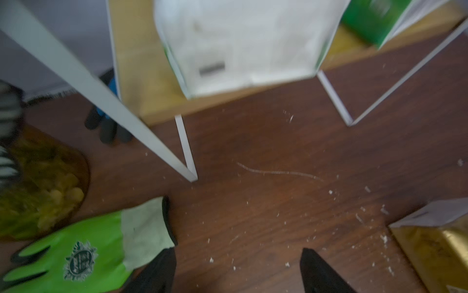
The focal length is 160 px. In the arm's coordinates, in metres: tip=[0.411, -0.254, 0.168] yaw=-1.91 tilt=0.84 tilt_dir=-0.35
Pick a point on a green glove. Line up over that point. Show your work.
Green glove: at (86, 258)
Spot straight below the gripper: (233, 235)
Error right in the picture ≈ -0.190 m
Error up in the picture ≈ -0.025 m
Picture right, in the arm's axes = (cos(yaw), sin(yaw)) = (cos(-1.91), sin(-1.91)) = (-0.333, -0.943)
Picture up, in the arm's axes = (-sin(yaw), cos(yaw)) = (0.943, -0.333)
Move = error right · picture right + error up · picture up = -0.190 · (-0.333, -0.943) + (-0.025) · (0.943, -0.333) = (0.040, 0.187) m
New position = tip + move = (0.411, -0.254) + (0.040, 0.187) = (0.451, -0.067) m
Distance to move = √(0.040² + 0.187²) = 0.191 m
Lined up already (within 0.02 m)? 0.191 ≥ 0.02, so no
